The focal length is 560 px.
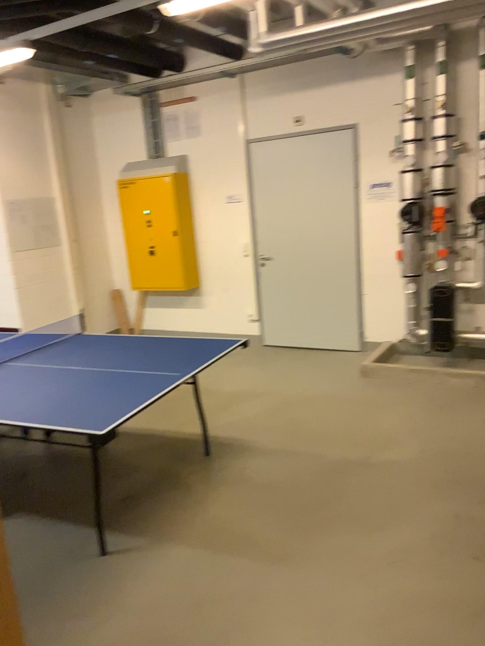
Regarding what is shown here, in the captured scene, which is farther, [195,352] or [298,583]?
[195,352]

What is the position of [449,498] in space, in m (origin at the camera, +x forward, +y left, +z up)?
(2.97, -1.09, -0.92)

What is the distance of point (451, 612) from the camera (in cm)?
220

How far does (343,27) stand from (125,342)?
2.60 m

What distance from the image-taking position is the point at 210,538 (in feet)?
9.21

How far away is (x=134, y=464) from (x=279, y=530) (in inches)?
48.4

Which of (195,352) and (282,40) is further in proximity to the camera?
(282,40)

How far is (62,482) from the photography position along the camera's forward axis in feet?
11.5

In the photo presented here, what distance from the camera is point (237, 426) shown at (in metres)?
4.14

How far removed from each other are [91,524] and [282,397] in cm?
207

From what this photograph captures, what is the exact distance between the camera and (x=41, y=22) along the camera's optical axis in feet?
12.6

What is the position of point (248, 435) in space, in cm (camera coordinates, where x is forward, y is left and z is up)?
(399, -4, -79)

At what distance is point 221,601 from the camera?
2.36 metres

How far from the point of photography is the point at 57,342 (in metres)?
3.92

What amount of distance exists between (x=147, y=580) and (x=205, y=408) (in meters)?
2.14

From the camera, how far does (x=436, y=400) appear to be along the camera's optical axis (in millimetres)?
4277

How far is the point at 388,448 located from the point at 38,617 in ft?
7.27

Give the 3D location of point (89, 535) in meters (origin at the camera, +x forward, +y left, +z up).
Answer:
(2.89, 0.78, -1.09)

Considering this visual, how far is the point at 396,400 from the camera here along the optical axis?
436 centimetres

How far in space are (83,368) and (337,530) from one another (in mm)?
1652

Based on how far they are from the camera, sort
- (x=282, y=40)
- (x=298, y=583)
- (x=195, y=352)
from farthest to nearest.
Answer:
(x=282, y=40) → (x=195, y=352) → (x=298, y=583)

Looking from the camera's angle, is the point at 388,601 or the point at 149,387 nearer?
the point at 388,601

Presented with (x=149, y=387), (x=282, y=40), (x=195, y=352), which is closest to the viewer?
(x=149, y=387)
